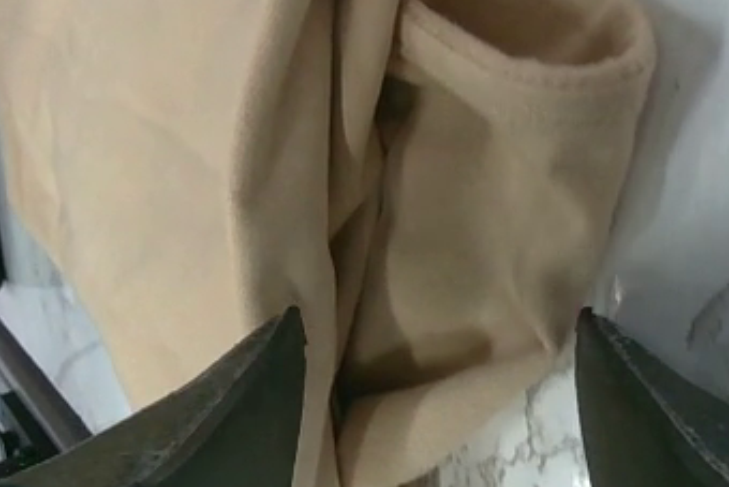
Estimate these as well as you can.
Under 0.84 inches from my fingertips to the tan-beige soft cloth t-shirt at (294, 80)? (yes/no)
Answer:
No
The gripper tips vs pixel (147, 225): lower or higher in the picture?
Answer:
Lower
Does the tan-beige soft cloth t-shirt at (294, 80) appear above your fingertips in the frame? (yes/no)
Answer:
Yes
